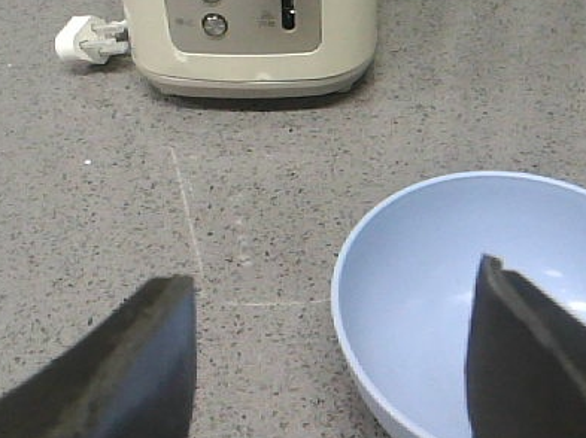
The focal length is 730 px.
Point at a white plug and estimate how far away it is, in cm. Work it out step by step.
Location: (85, 40)
Edges: (92, 17), (92, 63)
Apparent size = 63 − 17 = 46 px
True size ≈ 2.9 cm
Distance from the camera = focal length × true size / apparent size = 730 × 2.9 / 46 = 46.0 cm
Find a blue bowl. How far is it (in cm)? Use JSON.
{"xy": [407, 264], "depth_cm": 30.8}
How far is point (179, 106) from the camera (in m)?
0.445
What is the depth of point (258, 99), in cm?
45.0
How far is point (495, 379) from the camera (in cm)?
10.5
